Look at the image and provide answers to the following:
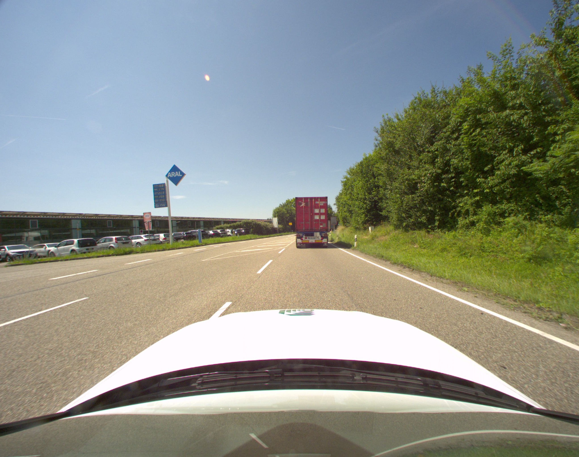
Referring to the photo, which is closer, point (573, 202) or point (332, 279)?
point (332, 279)

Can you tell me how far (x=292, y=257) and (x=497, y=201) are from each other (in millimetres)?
9548

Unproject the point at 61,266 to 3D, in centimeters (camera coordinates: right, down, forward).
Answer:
(-1428, 237, 1333)

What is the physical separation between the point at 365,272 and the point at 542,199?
703 centimetres

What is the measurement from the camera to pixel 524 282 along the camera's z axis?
5.26 metres

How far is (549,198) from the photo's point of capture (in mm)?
7605

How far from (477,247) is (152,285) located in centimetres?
1160

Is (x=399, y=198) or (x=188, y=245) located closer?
(x=399, y=198)

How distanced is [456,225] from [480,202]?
1.67 metres

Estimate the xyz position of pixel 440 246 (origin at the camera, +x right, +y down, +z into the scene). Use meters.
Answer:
(7.09, 0.90, 10.46)

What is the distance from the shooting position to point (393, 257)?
9.48 meters

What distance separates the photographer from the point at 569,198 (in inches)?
273

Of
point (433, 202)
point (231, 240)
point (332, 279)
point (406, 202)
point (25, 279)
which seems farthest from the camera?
point (231, 240)

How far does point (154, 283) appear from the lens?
6.40 metres

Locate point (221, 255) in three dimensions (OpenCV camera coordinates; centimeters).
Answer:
(-440, 167, 1318)

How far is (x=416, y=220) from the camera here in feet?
44.9

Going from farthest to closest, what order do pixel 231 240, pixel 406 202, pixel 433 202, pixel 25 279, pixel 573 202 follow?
pixel 231 240 → pixel 406 202 → pixel 433 202 → pixel 25 279 → pixel 573 202

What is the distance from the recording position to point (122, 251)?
1704cm

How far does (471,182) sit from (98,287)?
48.0 feet

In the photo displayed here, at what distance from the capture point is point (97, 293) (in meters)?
5.50

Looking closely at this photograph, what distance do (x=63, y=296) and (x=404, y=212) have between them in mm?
16413

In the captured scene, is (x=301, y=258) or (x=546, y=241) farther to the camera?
(x=301, y=258)

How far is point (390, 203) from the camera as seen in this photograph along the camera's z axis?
686 inches
